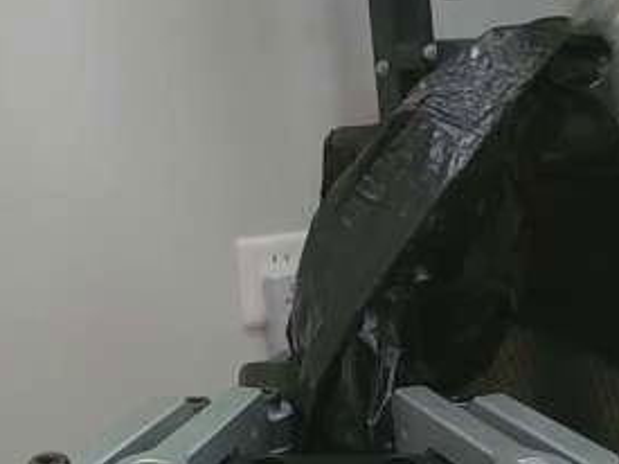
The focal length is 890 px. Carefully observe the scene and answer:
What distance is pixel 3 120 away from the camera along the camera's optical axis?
75.6 centimetres

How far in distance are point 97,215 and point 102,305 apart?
0.081m

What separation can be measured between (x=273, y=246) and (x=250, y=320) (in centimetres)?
7.3

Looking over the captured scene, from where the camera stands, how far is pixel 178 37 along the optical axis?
2.669 ft

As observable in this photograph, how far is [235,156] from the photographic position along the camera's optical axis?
839mm

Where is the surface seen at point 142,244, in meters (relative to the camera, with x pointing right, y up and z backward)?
(-0.153, -0.011, -0.808)

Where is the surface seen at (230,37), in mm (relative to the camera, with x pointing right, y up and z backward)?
(-76, 185, -833)

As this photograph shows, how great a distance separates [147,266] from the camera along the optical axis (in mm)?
810

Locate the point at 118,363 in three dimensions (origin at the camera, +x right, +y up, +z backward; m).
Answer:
(-0.173, -0.119, -0.803)

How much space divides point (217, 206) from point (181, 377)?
0.161m

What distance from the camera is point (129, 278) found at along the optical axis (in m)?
0.804

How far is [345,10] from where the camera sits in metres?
0.880

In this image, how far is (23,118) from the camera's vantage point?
0.763 metres

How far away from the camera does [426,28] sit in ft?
2.447

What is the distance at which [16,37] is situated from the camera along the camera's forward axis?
75.8 centimetres

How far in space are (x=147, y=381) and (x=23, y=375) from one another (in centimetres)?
11.0

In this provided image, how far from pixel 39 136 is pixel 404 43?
1.070 feet
